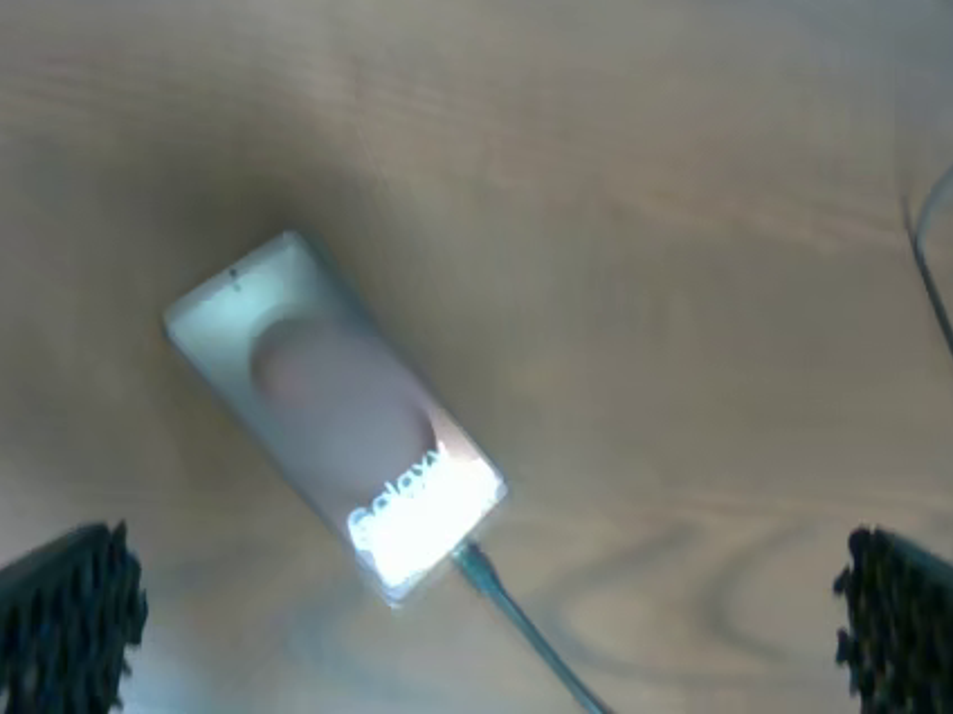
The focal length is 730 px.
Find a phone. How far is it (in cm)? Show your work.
Pixel: (396, 477)
Endpoints: (225, 271), (453, 549)
Span in pixels = √((453 - 225)² + (549 - 271)²) = 360 px
Physical span ≈ 16.8 cm
Depth = focal length × physical span / span in pixels = 730 × 16.8 / 360 = 34.1 cm
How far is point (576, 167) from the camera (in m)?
0.442
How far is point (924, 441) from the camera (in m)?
0.472
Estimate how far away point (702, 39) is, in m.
0.519
